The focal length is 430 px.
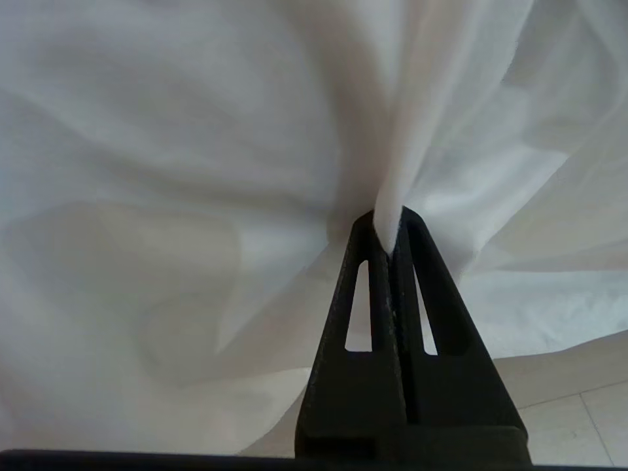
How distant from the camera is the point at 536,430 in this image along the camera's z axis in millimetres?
551

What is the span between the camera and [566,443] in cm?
53.8

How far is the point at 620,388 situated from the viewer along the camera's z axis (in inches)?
22.76

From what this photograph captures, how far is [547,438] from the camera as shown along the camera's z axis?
543 millimetres
